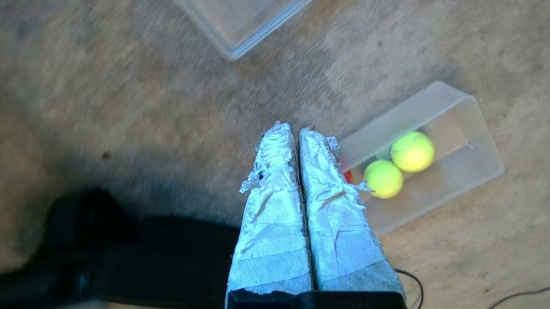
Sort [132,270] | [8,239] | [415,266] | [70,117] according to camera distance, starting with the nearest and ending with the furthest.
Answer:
1. [132,270]
2. [70,117]
3. [8,239]
4. [415,266]

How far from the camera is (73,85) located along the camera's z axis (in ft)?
1.493

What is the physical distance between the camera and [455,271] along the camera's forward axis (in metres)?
0.830

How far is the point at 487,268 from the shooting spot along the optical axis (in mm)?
837

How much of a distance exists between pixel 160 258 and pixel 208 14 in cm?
32.9

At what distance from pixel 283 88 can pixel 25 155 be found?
42.6 cm

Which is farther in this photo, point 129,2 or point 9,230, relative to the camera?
point 9,230

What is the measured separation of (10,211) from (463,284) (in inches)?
41.35

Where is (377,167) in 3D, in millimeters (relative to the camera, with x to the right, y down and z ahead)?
(169, 21, 546)

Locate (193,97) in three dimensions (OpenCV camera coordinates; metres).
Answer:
(-0.121, -0.084, 0.482)

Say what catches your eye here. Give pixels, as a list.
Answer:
- translucent clear box [479,125]

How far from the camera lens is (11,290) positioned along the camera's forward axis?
1.265 ft

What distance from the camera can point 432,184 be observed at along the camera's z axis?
0.586m

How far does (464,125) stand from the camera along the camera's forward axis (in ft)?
1.786

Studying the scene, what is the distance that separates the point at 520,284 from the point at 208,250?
896mm

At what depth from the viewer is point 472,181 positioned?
0.546m

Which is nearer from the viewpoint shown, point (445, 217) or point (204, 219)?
point (204, 219)

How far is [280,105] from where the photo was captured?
1.650 feet
